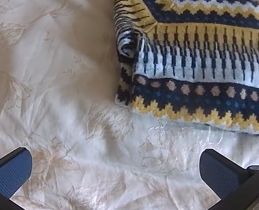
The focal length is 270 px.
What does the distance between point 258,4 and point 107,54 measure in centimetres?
23.8

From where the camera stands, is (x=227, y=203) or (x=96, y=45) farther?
(x=96, y=45)

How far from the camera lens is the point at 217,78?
0.30 m

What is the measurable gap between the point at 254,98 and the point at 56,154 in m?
0.24

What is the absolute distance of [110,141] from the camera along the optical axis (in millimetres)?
307

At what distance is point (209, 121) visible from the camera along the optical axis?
29.9 cm

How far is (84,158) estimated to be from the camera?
0.30m

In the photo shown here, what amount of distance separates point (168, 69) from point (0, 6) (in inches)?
11.10

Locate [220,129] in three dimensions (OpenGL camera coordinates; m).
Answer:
(0.111, -0.030, -0.318)

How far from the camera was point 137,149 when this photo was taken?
0.31m

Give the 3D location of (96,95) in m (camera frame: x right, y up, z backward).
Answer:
(-0.040, 0.011, -0.323)

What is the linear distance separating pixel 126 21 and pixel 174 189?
21.0 cm

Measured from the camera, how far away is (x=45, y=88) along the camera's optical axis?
1.062 feet

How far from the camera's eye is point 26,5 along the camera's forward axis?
0.38 meters

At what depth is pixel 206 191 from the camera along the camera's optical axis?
0.30 m

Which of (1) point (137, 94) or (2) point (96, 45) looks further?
(2) point (96, 45)

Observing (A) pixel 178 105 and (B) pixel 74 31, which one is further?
(B) pixel 74 31
